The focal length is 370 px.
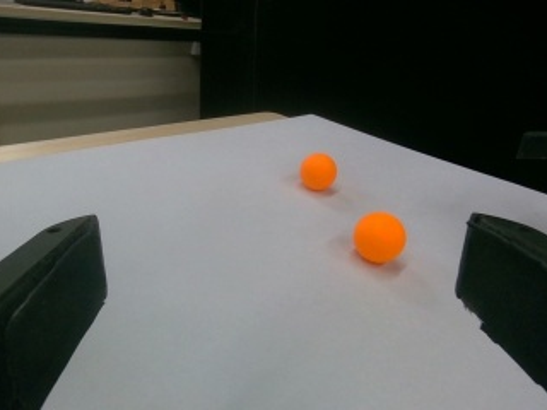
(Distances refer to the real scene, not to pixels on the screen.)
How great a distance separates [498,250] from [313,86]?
1.184 m

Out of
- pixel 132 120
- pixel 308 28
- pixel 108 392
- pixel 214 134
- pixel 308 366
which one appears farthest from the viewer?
pixel 132 120

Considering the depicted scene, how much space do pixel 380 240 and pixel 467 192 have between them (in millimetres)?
257

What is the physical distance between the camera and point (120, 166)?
1.266ft

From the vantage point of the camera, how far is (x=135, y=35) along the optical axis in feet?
3.941

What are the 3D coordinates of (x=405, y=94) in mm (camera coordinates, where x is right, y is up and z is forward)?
(331, 277, 960)

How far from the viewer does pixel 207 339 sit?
0.689 ft

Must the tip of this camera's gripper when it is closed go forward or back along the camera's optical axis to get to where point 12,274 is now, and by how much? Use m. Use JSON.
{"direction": "back", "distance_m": 0.056}

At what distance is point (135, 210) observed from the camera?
12.45 inches

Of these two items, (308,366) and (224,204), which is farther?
(224,204)

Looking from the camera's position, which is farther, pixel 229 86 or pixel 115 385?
pixel 229 86

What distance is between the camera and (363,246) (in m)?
0.295

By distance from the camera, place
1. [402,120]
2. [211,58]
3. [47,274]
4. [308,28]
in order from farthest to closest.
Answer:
[211,58] > [308,28] > [402,120] > [47,274]

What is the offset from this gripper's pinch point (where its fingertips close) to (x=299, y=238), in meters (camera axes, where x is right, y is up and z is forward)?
(0.022, -0.021, 0.208)

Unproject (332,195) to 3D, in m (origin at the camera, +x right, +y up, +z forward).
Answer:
(0.063, 0.010, 0.409)

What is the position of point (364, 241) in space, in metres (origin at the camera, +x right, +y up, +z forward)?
(0.070, -0.028, 0.293)

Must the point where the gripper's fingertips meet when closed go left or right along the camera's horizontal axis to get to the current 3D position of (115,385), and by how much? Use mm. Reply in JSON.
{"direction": "left", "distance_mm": 77}

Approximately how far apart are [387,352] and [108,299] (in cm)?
17.2

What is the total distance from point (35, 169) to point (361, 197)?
0.342m

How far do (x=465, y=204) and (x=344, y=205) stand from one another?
0.158 m

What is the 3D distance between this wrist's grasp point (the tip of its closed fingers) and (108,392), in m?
0.128

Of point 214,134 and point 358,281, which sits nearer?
point 358,281

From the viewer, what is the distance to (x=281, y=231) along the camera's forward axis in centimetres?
32.6

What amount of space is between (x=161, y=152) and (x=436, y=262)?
315mm

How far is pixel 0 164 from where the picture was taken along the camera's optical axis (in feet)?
1.137

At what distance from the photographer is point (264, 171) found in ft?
1.431

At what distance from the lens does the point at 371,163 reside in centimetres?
52.3
